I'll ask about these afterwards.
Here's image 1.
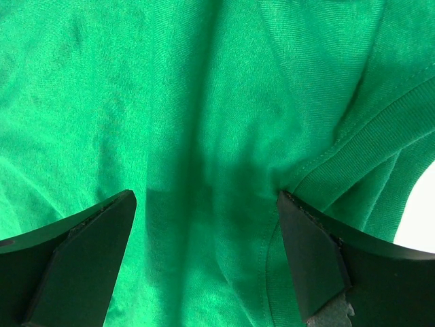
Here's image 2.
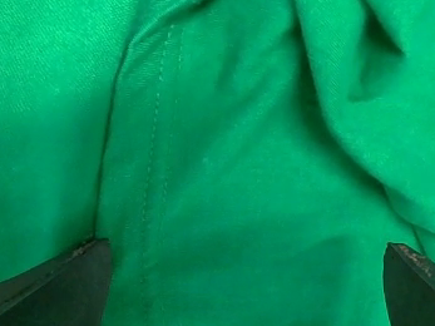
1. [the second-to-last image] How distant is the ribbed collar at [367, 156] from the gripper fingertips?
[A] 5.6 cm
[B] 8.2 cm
B
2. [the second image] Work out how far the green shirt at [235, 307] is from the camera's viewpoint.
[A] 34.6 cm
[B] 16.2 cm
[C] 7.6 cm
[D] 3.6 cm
B
